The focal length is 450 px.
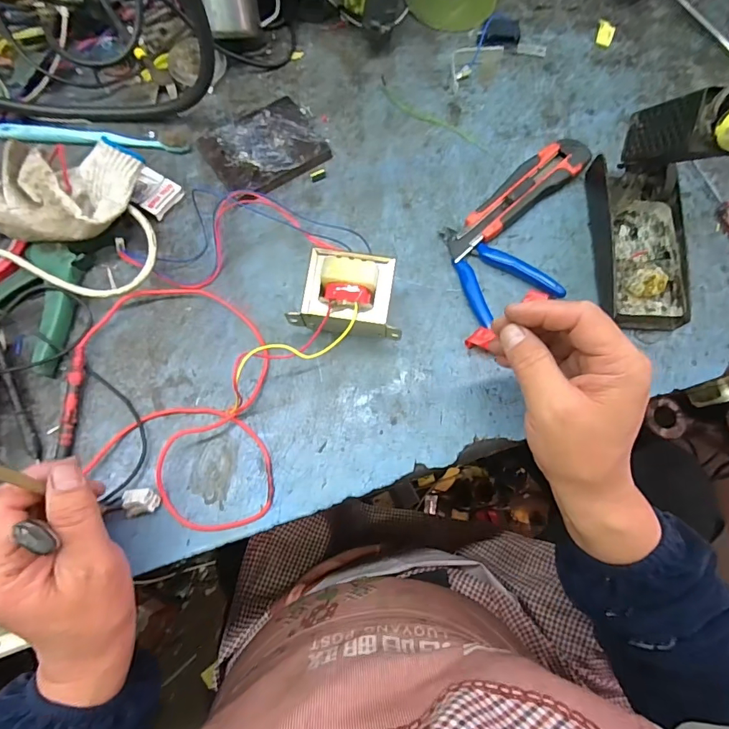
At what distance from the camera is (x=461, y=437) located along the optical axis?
1.198 feet

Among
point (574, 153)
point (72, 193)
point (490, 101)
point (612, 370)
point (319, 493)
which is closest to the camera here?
point (612, 370)

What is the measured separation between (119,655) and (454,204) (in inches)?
17.68

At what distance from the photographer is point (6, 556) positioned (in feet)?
0.827

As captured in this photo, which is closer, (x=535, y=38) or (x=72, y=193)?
(x=72, y=193)

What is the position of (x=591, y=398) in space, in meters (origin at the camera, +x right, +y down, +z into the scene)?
(0.137, 0.021, 0.267)

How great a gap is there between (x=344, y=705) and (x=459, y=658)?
0.265 feet

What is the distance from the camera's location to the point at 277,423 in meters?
0.374

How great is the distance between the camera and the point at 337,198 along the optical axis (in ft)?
1.471

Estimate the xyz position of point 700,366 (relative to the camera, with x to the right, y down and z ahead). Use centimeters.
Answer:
(29.4, 0.3, 38.5)

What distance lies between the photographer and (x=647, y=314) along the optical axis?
0.397 meters

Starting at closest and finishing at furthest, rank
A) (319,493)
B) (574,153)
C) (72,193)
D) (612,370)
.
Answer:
(612,370) → (319,493) → (72,193) → (574,153)

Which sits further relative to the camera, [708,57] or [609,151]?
[708,57]

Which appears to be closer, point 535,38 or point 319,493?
point 319,493

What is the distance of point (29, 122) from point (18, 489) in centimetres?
39.6

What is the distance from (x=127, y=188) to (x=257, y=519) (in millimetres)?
295

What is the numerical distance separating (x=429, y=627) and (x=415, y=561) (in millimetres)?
170

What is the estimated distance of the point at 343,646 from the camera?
303mm

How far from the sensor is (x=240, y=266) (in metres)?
0.424

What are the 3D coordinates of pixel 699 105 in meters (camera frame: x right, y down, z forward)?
(0.231, -0.177, 0.312)

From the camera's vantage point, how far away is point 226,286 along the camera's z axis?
415 mm

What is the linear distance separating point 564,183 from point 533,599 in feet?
1.440

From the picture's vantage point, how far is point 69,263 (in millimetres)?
407
